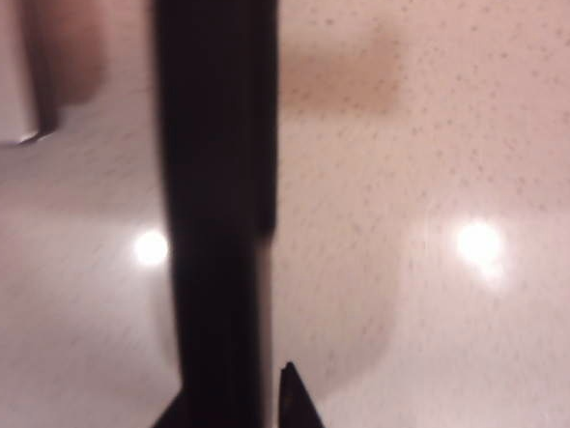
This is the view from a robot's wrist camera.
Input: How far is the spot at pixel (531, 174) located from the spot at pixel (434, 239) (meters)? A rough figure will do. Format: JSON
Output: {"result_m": 0.03}
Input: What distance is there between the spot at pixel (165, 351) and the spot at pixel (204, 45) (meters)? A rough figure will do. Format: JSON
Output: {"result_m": 0.11}
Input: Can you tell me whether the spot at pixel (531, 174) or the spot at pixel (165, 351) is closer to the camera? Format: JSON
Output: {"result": "spot at pixel (531, 174)"}
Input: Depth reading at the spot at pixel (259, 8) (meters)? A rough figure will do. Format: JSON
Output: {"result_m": 0.12}
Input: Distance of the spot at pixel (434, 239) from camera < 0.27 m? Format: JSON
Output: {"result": true}
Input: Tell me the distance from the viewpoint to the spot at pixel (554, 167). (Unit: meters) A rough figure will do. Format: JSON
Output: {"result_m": 0.13}
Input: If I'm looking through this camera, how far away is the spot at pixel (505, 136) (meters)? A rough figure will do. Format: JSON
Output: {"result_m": 0.13}
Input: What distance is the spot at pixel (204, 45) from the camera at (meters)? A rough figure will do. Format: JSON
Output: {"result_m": 0.12}
